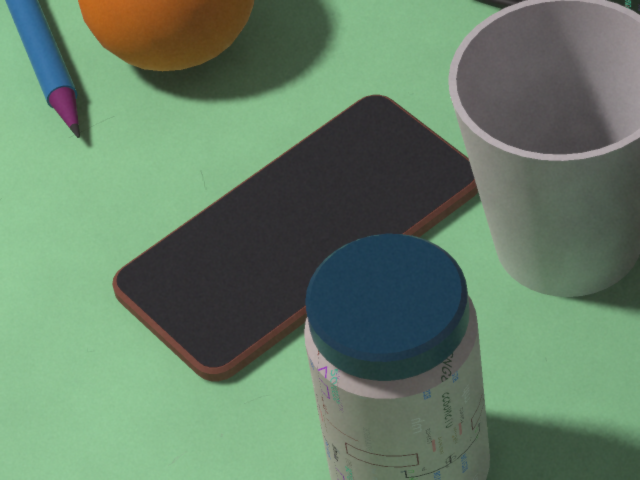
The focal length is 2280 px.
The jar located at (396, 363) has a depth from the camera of 770 millimetres.
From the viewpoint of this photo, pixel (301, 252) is 933 millimetres away.
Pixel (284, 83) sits 1006 millimetres from the camera.
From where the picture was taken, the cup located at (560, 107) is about 919 millimetres away.
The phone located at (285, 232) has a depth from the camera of 941 millimetres.
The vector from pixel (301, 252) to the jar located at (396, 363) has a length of 170 millimetres.
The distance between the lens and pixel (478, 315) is 913 millimetres.
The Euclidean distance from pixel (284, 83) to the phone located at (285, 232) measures 93 millimetres.
